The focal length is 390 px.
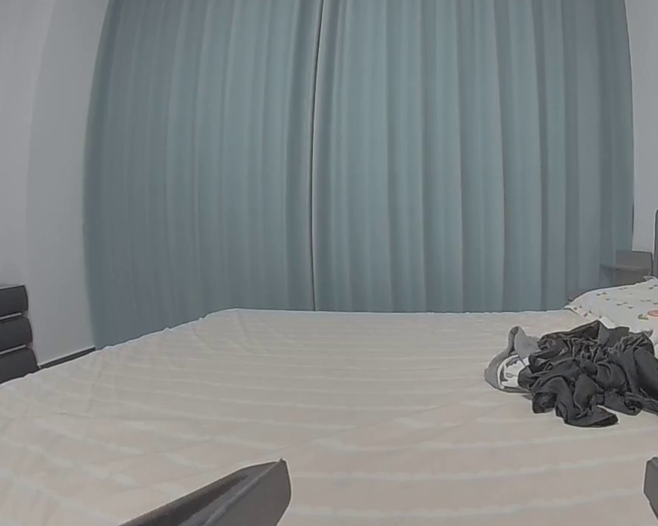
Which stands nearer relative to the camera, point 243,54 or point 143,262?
point 243,54

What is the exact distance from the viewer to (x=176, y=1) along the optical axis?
230.7 centimetres

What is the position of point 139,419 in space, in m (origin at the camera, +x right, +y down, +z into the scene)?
(-0.374, 0.285, 0.717)

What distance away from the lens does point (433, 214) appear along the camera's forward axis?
1.90 m

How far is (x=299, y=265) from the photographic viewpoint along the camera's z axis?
6.944 ft

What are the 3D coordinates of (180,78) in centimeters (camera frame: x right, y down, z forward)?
(-94.5, -109.2, 229.8)

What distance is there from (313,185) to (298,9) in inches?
40.46

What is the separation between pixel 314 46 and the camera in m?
2.03

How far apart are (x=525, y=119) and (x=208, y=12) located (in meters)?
1.99

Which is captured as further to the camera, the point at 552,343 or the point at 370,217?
the point at 370,217

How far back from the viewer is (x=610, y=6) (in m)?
1.51

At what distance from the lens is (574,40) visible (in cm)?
161.1

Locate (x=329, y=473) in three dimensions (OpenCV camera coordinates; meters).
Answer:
(-0.013, 0.290, 0.509)

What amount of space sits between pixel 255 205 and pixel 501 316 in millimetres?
1410

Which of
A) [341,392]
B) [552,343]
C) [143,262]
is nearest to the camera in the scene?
[552,343]

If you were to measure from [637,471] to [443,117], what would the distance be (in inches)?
71.68

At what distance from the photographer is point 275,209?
7.040 feet

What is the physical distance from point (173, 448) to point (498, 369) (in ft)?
2.09

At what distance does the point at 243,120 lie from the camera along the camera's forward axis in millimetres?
2179

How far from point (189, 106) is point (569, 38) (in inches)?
85.62

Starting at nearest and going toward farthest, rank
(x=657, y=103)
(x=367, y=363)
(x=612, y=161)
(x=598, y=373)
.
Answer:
(x=598, y=373) → (x=367, y=363) → (x=657, y=103) → (x=612, y=161)

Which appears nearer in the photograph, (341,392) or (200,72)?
(341,392)

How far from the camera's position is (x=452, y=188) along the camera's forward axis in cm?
186.1
